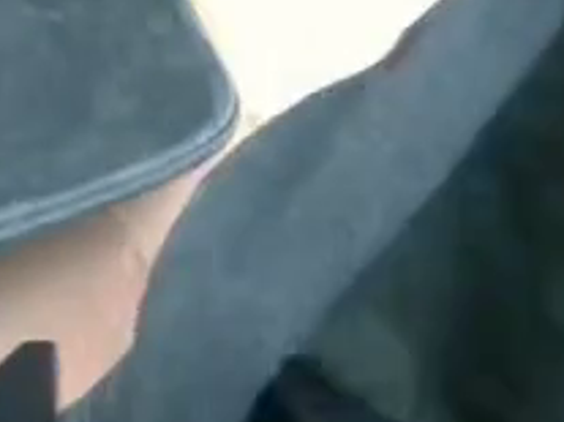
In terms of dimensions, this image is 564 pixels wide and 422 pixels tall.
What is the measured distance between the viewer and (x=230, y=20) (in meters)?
0.268

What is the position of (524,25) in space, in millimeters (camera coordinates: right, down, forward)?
(27, -22, 115)

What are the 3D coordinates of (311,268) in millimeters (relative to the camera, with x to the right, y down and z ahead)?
(3, 6, 95)

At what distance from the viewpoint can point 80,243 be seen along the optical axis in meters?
0.233

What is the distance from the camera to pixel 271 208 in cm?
10.1

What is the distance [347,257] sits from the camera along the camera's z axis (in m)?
0.097

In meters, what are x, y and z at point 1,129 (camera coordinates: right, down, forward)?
(-0.067, -0.020, 0.205)

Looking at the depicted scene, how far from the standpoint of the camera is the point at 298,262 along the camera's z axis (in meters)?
0.095

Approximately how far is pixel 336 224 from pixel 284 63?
7.09 inches

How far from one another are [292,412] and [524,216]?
0.081m

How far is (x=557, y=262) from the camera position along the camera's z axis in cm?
15.9

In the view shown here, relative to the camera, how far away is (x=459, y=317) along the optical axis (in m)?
0.163

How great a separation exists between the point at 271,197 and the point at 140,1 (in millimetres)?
158

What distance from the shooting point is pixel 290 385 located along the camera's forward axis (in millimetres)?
93

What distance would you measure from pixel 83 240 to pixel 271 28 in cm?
8.8

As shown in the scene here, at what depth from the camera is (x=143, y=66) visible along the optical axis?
0.764 ft
